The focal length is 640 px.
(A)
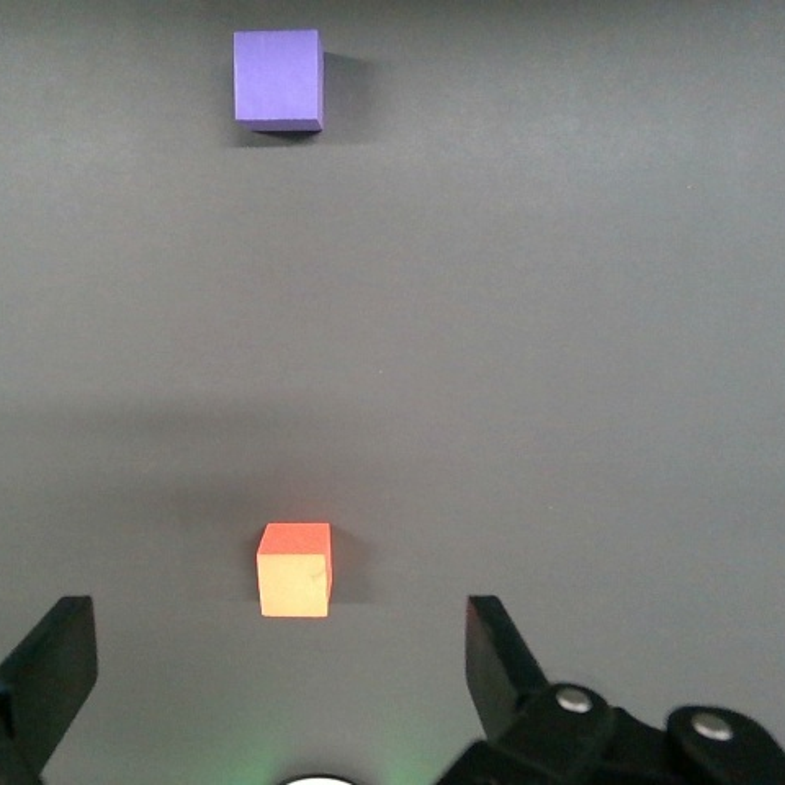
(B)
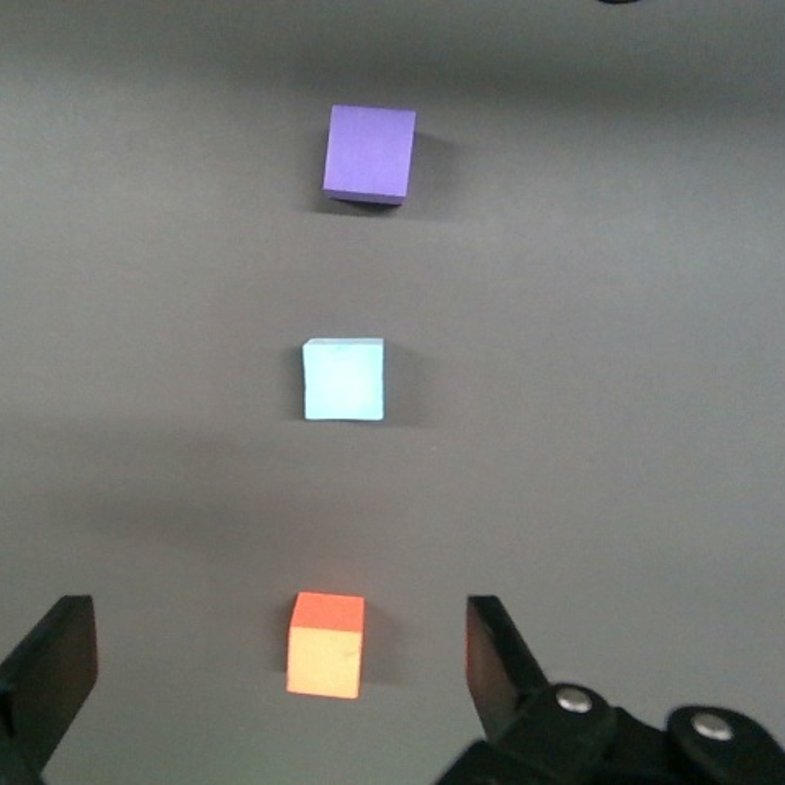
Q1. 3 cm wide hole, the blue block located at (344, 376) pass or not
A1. No.

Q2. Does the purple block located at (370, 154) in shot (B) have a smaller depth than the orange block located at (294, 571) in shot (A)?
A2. Yes.

